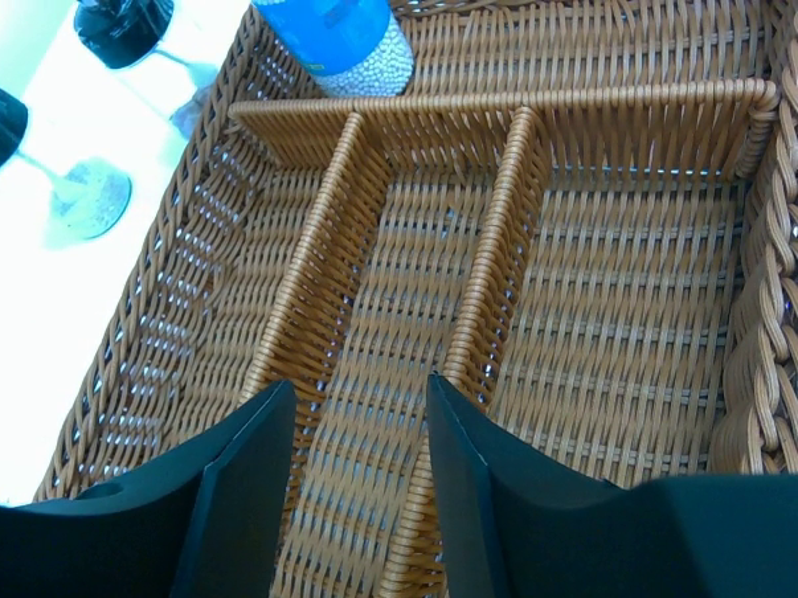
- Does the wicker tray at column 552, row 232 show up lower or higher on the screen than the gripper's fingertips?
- Higher.
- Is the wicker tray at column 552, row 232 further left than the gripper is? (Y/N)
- N.
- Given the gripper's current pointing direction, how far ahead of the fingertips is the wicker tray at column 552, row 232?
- 11 cm forward.
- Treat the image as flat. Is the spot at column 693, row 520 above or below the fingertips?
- Below.
